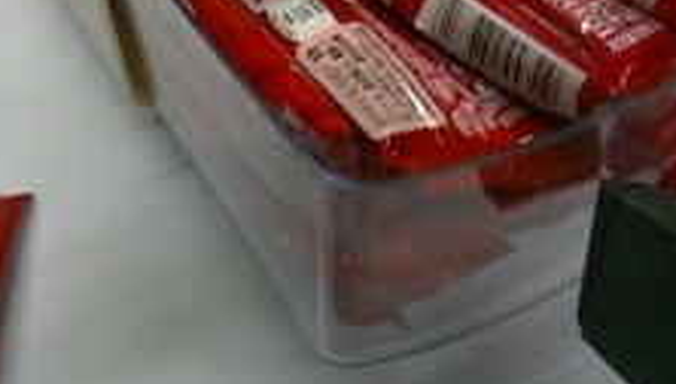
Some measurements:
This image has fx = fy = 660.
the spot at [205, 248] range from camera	0.166m
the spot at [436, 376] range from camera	0.149m
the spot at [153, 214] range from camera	0.172m
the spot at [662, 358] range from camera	0.086m
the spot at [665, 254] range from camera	0.084m
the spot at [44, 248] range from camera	0.165m
